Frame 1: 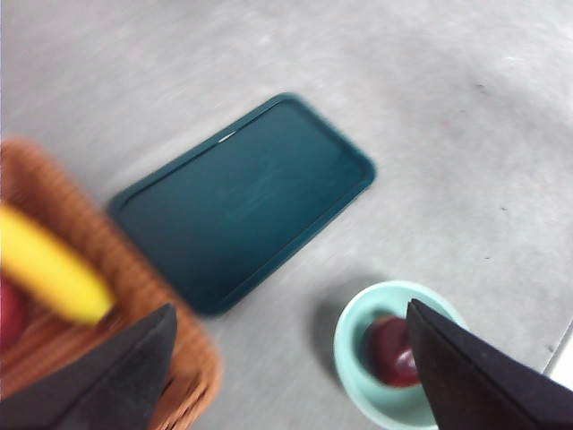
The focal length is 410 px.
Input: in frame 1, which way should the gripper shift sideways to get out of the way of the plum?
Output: left
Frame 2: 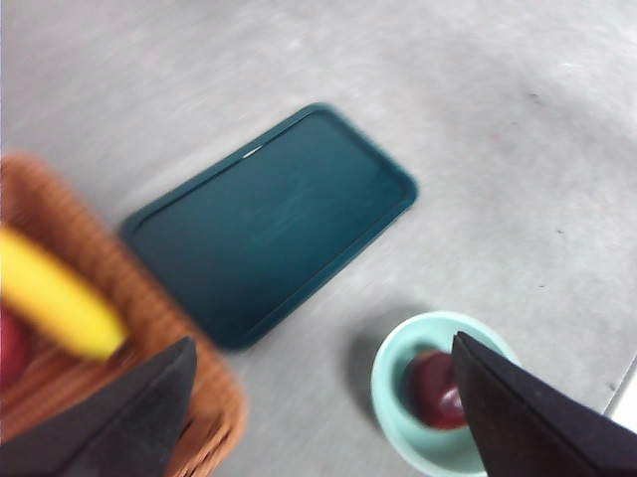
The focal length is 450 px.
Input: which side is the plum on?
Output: right
